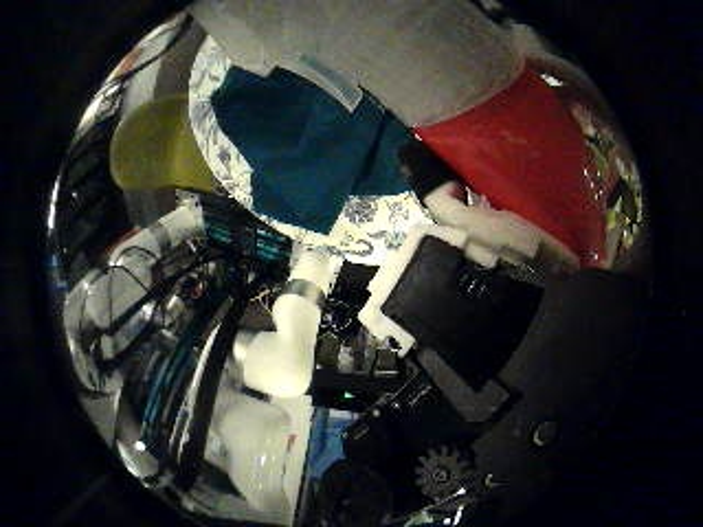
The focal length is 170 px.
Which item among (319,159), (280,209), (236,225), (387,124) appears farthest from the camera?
(236,225)

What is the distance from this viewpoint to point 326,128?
20.2 centimetres

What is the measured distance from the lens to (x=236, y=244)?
46.7cm

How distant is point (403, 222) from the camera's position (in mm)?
311

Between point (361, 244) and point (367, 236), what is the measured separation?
0.080 ft

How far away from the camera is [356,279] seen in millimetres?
1501

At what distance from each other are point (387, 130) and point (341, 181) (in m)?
0.103

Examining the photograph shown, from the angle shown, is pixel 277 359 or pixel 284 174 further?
pixel 284 174

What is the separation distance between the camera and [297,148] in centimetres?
22.4

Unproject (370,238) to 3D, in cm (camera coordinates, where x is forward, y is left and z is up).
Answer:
(33.8, -4.0, 4.4)

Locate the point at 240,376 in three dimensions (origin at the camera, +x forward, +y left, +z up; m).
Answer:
(0.175, 0.153, -0.163)

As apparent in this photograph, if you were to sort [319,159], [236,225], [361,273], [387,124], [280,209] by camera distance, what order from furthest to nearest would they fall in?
[361,273], [236,225], [280,209], [319,159], [387,124]

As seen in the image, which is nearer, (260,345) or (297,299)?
(260,345)

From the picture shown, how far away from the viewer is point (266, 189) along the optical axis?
27.5 cm

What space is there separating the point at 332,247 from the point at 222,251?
0.420 metres

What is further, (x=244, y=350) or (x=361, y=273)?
(x=361, y=273)

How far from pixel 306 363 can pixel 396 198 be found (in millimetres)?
315

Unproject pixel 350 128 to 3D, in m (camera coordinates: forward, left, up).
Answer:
(0.200, 0.000, 0.187)

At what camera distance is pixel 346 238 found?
0.344 meters

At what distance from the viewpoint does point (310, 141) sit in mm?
216

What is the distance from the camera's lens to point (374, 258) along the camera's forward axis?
36.3cm

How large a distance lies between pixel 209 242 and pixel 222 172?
12.32 inches

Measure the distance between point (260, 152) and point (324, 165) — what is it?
0.117 m
